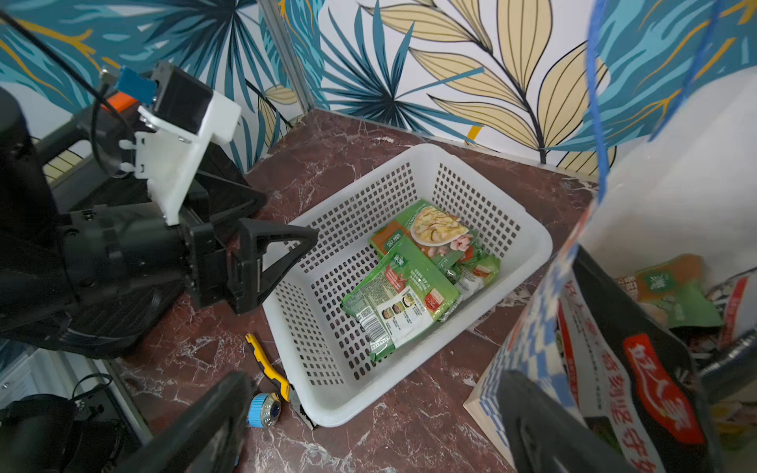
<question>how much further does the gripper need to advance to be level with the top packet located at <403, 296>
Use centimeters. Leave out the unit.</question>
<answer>25.8</answer>
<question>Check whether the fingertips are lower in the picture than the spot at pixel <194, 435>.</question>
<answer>no</answer>
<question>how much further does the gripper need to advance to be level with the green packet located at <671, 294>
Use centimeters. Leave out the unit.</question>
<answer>15.2</answer>
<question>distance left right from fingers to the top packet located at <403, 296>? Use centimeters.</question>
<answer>right by 4.5</answer>
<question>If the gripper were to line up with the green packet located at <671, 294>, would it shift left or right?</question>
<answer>right</answer>
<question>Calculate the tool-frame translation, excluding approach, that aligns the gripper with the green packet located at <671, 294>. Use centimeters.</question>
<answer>right by 29.9 and down by 8.3</answer>
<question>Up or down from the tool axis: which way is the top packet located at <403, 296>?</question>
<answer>down</answer>
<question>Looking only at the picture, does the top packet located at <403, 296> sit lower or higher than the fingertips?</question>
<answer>higher</answer>
